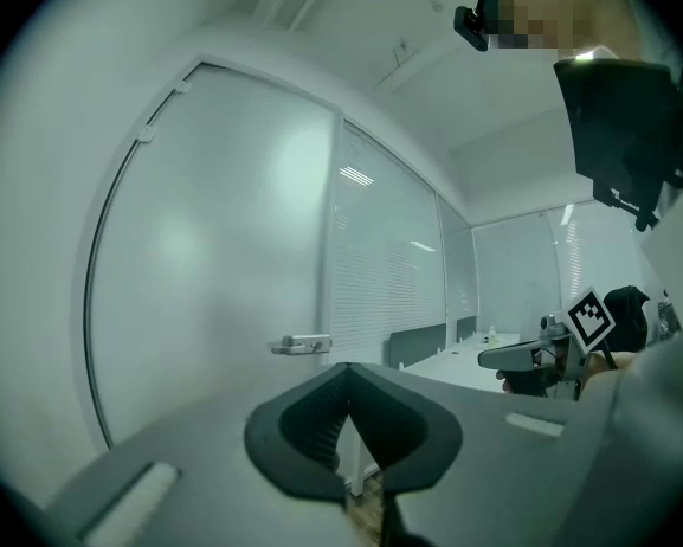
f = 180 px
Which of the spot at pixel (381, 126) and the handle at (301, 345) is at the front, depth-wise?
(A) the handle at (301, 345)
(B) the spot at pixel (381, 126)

A

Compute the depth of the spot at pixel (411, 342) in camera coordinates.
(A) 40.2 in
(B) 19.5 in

A

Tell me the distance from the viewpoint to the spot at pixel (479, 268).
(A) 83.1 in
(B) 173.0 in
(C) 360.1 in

A

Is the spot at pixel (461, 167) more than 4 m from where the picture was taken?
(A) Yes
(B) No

B

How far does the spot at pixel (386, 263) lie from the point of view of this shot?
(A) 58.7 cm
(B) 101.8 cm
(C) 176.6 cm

B

